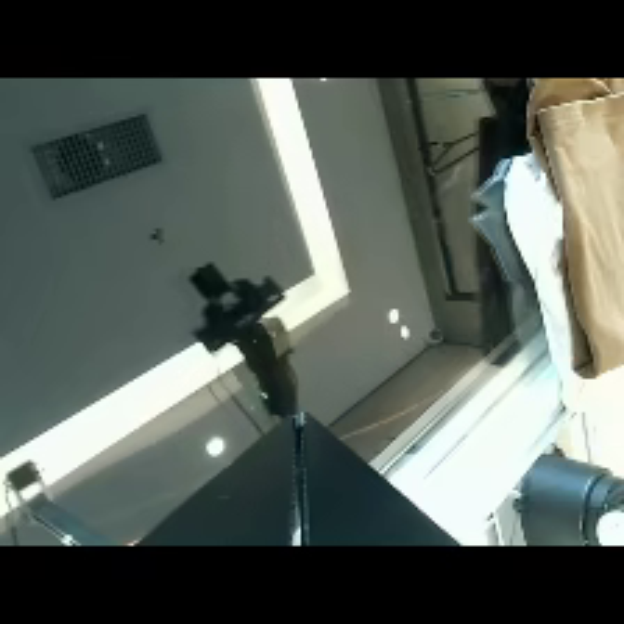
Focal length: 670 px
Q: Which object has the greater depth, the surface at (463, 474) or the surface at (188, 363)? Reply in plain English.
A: The surface at (463, 474), I'd say.
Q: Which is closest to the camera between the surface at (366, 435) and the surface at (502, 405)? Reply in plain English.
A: Going with the surface at (366, 435).
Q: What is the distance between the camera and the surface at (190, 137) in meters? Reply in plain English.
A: It's roughly 0.426 metres from the lens.
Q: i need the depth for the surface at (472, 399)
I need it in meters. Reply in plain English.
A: It's about 0.649 metres away.
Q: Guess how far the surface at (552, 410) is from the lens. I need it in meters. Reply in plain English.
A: Roughly 0.747 metres.
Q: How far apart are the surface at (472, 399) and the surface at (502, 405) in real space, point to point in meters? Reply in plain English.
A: Roughly 0.052 metres in a straight line.
